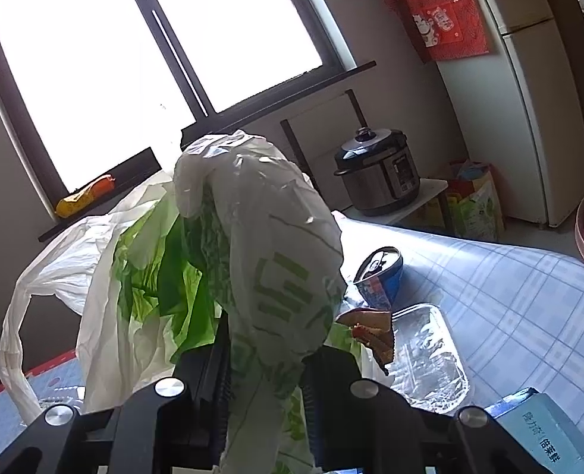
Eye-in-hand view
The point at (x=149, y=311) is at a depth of 128 mm.
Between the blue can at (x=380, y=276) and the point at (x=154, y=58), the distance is 1423 mm.
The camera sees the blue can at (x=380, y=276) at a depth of 318 mm.
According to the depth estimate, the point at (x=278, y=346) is 95 mm from the camera.
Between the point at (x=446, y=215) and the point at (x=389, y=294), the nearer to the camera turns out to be the point at (x=389, y=294).
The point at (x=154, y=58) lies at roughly 1320 mm from the camera.
